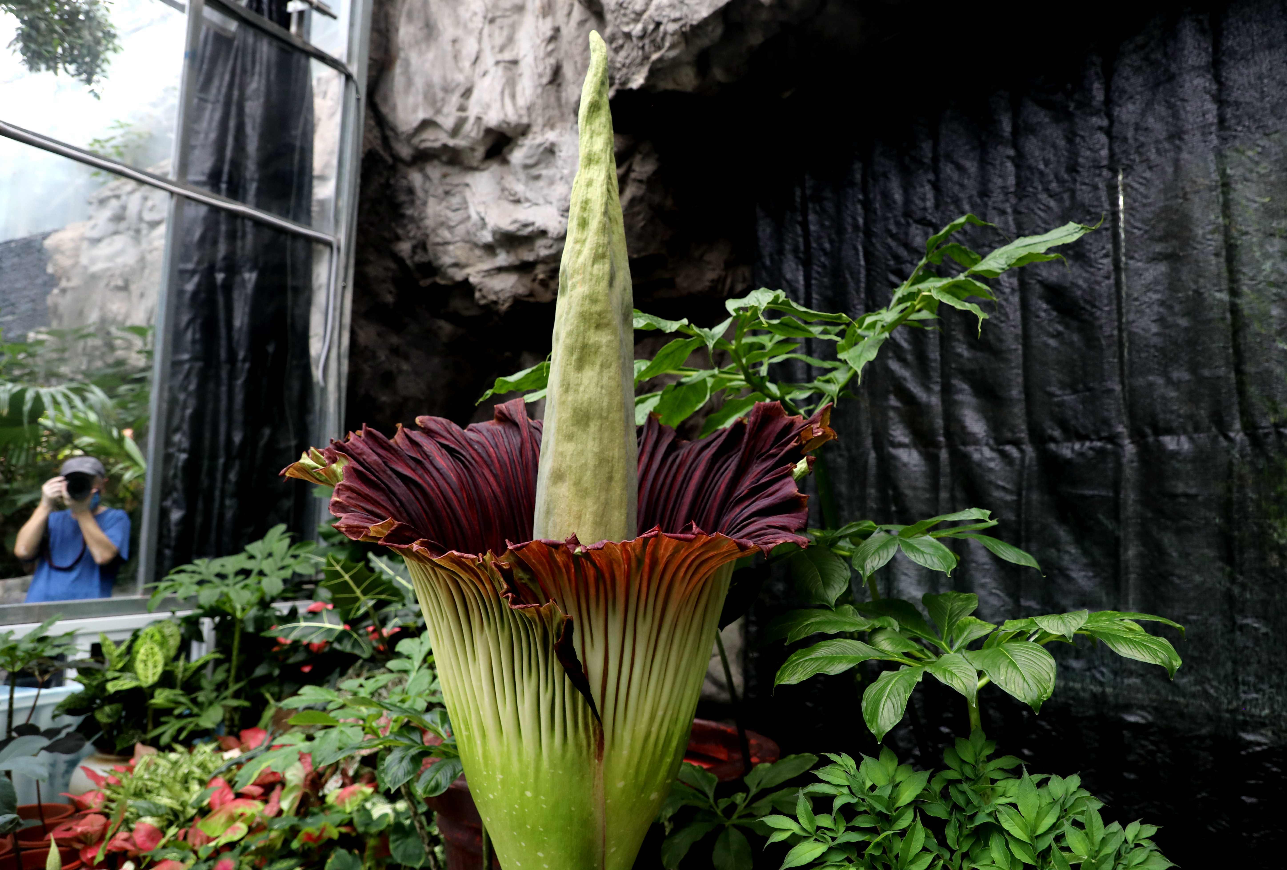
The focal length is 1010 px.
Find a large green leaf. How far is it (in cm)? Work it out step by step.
Pixel: (826, 659)
Edges: (774, 677), (892, 653)
Apparent size = √((892 - 774)² + (677 - 653)²) = 120 px
Actual size ≈ 20.5 cm
Distance from the camera = focal length · actual size / apparent size = 1010 · 20.5 / 120 = 172.5 cm
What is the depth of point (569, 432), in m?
1.68
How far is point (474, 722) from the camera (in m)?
1.64
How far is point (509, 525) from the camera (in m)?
1.96
